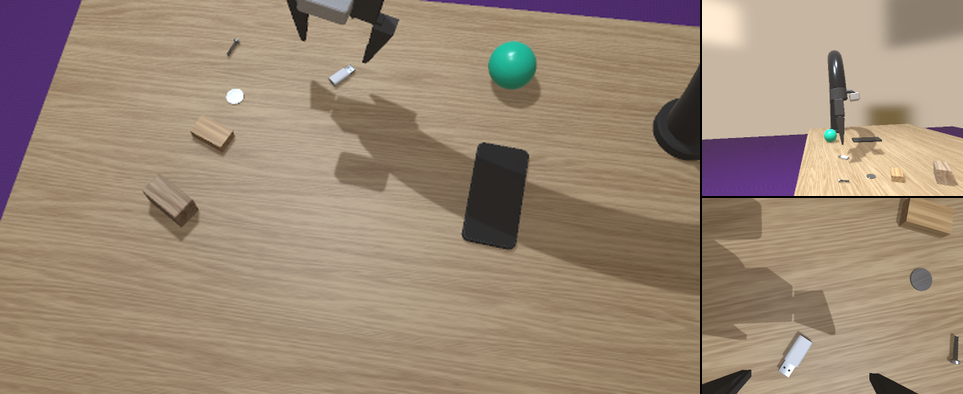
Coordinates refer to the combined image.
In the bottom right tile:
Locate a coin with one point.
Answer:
(921, 279)

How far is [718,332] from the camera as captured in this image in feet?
0.635

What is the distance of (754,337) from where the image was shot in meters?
0.199

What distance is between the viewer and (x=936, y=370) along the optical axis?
0.235 metres

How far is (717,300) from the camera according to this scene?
19.4 cm

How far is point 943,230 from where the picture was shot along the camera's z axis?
227 mm

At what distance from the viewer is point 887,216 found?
0.232m

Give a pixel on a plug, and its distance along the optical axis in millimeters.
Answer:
[795, 355], 197 millimeters

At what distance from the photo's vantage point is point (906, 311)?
232mm

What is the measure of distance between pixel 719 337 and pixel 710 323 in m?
0.016

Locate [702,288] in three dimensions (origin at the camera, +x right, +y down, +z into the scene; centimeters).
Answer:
(-12.6, -0.7, 19.2)

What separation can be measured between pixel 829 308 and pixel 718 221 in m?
0.144

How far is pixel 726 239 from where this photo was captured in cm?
19.8

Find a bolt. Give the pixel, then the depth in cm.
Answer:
[955, 351], 23.3 cm

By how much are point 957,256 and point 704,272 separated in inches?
10.94

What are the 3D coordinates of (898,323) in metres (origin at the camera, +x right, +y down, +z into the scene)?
(0.071, 0.029, 0.229)

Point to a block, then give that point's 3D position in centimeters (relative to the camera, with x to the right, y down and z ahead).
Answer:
[926, 217], at (10.2, -8.5, 22.4)
